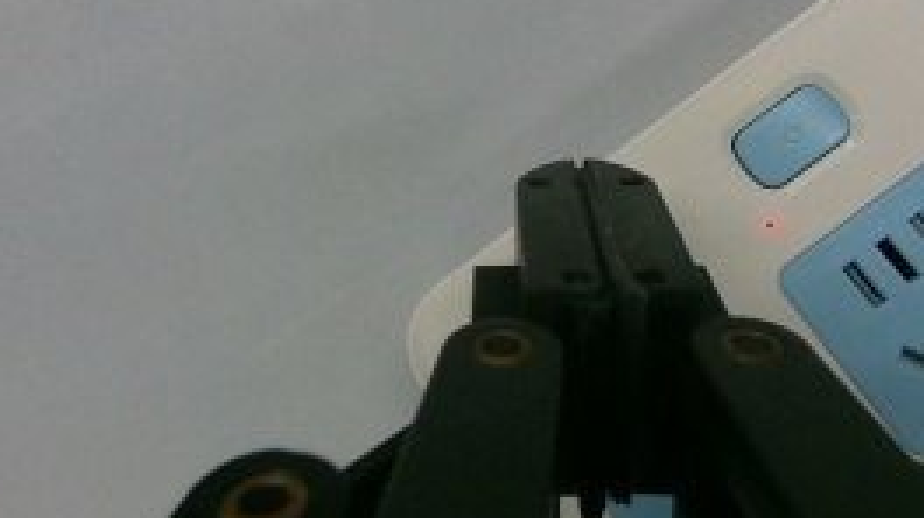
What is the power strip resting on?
A plain grey surface

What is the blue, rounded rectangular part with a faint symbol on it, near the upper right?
A power button

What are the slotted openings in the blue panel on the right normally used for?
Plugging in electrical devices

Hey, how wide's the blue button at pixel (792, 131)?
1.1 centimeters

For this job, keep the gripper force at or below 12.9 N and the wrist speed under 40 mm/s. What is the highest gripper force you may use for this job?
12.9 N

